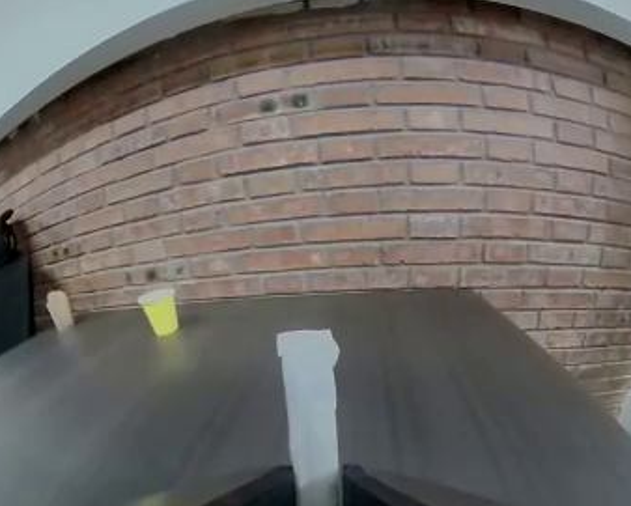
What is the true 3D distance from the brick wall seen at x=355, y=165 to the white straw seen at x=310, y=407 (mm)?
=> Taking depth into account, the brick wall seen at x=355, y=165 and the white straw seen at x=310, y=407 are 593 millimeters apart.
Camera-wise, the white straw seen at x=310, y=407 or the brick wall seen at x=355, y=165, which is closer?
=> Measured from the camera, the closer of the white straw seen at x=310, y=407 and the brick wall seen at x=355, y=165 is the white straw.
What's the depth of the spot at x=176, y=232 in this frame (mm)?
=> Measured from the camera, the spot at x=176, y=232 is 696 millimeters away.
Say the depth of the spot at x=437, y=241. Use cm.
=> From where the picture was taken, the spot at x=437, y=241 is about 61.8 centimeters away.
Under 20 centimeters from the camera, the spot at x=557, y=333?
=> nope
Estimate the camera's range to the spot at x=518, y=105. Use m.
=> The camera is separated from the spot at x=518, y=105 by 0.553 meters.
